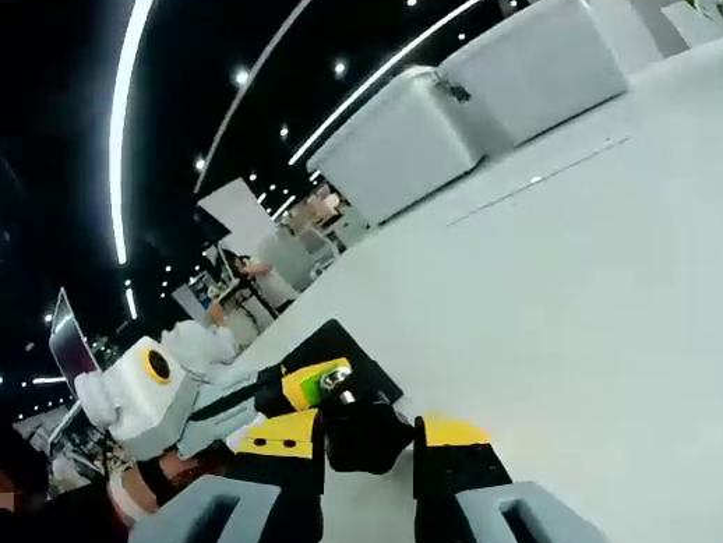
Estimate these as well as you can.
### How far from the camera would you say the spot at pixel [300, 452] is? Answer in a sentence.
I'd say 7.3 cm.

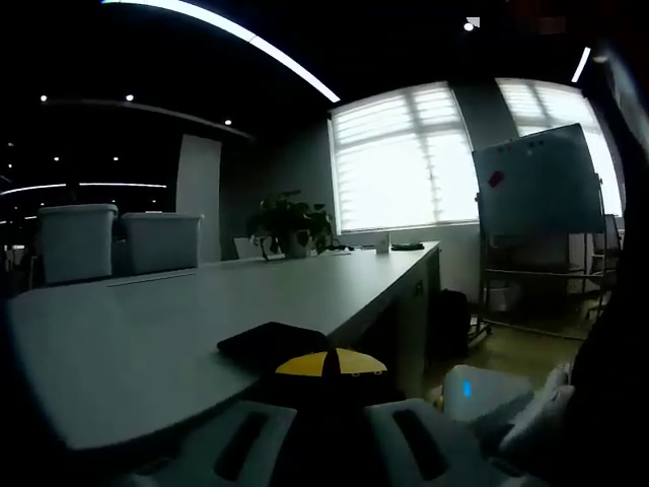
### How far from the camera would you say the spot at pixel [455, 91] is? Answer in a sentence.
I'd say 172.8 cm.

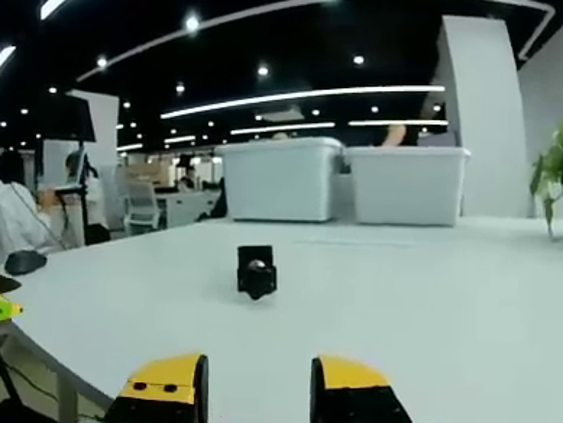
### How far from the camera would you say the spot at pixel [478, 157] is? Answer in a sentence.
I'd say 244.5 cm.

